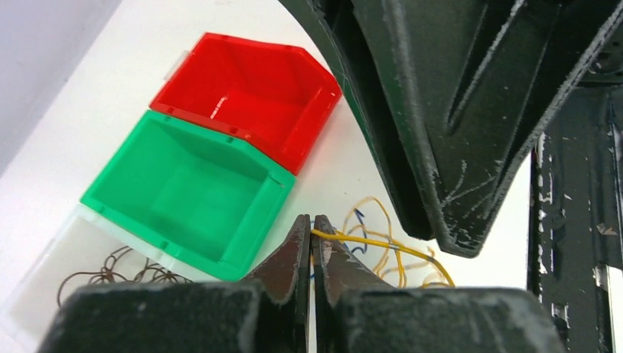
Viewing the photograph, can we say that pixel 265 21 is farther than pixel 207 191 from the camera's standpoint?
Yes

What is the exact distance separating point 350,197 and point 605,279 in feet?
0.73

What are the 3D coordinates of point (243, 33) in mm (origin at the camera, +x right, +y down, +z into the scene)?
(-105, -221, 512)

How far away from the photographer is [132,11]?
623 millimetres

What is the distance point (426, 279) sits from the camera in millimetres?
295

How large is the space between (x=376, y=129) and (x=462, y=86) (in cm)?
2.7

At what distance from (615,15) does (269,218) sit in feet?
0.94

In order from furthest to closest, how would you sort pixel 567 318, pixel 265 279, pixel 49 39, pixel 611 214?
1. pixel 49 39
2. pixel 611 214
3. pixel 567 318
4. pixel 265 279

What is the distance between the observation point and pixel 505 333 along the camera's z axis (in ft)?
0.10

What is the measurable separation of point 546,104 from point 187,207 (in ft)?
1.23

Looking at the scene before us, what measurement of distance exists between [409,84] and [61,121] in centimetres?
62.3

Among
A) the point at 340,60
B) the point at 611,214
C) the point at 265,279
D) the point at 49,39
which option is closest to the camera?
the point at 265,279

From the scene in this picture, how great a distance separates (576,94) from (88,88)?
26.83 inches

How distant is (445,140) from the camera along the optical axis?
83 millimetres

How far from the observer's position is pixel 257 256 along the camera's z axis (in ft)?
1.13

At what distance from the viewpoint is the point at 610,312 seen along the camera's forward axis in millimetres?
249

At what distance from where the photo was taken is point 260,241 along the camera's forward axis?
0.32 m

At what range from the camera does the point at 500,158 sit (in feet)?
0.28

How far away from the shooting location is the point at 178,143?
40.3cm

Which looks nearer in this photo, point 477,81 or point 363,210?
point 477,81

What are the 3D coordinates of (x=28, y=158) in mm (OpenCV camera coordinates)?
(-433, -28, 510)

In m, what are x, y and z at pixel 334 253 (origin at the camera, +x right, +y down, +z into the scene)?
(0.007, 0.023, 0.097)

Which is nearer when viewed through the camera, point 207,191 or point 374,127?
point 374,127
